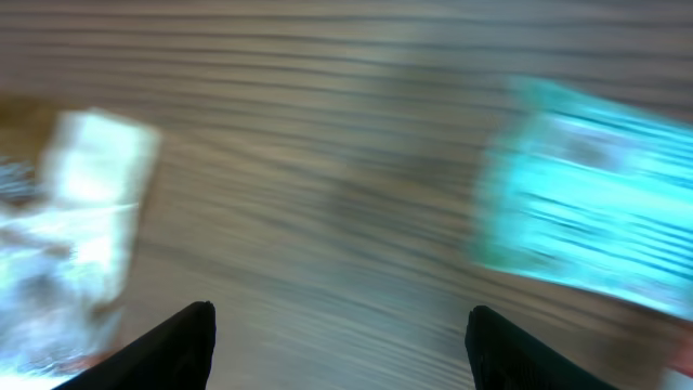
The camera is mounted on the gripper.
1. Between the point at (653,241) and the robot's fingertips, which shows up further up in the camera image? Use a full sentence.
The point at (653,241) is further up in the camera image.
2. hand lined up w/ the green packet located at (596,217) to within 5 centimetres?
No
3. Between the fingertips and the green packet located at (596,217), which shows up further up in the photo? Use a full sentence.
In the photo, the green packet located at (596,217) appears further up.
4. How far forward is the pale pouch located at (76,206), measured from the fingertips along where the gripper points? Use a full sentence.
The fingertips would draw level with the pale pouch located at (76,206) after a forward move of 0.095 metres.
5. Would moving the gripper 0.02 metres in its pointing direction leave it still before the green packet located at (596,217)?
Yes
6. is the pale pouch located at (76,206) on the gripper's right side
No
